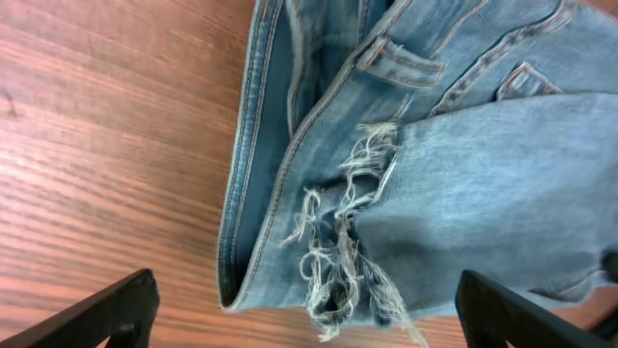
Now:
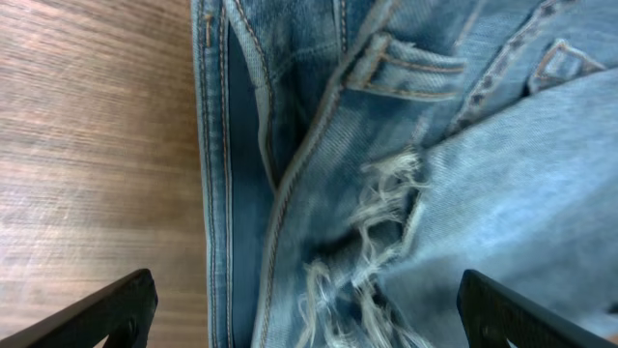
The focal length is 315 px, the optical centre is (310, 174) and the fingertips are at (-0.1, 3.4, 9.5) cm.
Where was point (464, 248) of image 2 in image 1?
[425, 214]
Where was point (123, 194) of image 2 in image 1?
[181, 117]
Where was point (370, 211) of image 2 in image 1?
[357, 163]
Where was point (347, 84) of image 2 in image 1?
[356, 64]
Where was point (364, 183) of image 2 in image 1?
[356, 139]
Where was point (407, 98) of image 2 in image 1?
[394, 81]
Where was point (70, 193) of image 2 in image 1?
[144, 109]
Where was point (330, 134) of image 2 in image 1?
[339, 97]
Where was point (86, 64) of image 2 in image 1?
[176, 16]
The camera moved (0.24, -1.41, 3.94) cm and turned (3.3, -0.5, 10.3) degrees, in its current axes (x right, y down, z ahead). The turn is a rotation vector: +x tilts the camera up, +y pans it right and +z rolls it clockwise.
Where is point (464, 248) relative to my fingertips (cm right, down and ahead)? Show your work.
In image 1: (425, 214)
Lens distortion: small
Without the rotation = (425, 214) rotated by (-3.3, 0.5, -10.3) degrees = (436, 211)
Disparity in y = 211 - 248 = -37 px
Pixels from centre = 211 - 174 = 37 px
Depth = (focal length * move down - pixels from centre * move ahead) / disparity = (315 * (-1.41) - 37 * 3.94) / (-37) = (-444.15 - 145.78) / (-37) = -589.93 / (-37) = 15.9 cm
Right of the camera = (x - centre x) * depth / focal length = (464 - 310) * 15.9 / 315 = 7.8 cm
Down from the camera = (y - centre y) * depth / focal length = (248 - 174) * 15.9 / 315 = 3.7 cm
Offset = (right, down, depth) - fingertips = (7.8, 3.7, 15.9) - (-0.1, 3.4, 9.5) = (7.9, 0.3, 6.4) cm
Would closing now pinch that exact spot? no
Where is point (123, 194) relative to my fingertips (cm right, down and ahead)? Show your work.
In image 1: (181, 117)
Lens distortion: small
Without the rotation = (181, 117) rotated by (-3.3, 0.5, -10.3) degrees = (179, 159)
Disparity in x = 179 - 123 = 56 px
Pixels from centre = 179 - 310 = -131 px
Depth = (focal length * move right - pixels from centre * move ahead) / disparity = (315 * 0.24 - (-131) * 3.94) / 56 = (75.6 - (-516.14)) / 56 = 591.74 / 56 = 10.6 cm
Right of the camera = (x - centre x) * depth / focal length = (123 - 310) * 10.6 / 315 = -6.3 cm
Down from the camera = (y - centre y) * depth / focal length = (194 - 174) * 10.6 / 315 = 0.7 cm
Offset = (right, down, depth) - fingertips = (-6.3, 0.7, 10.6) - (-0.1, 3.4, 9.5) = (-6.2, -2.7, 1.1) cm
Would closing now pinch that exact spot? no
